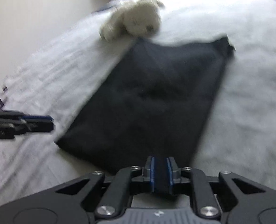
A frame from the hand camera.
Comparing the black garment near (156, 92) and point (103, 46), the more distant object is point (103, 46).
Relative to the camera, point (230, 186) sits at a depth of 6.6 centimeters.
From the viewpoint of this photo, point (151, 46) is 38.4 centimeters away.
The camera is separated from point (226, 32) by 39.4 centimeters.
Relative to the camera, point (97, 50) sits at a depth of 56.5 centimeters.
Measured from the camera, point (14, 154) is 30.9 centimeters away.
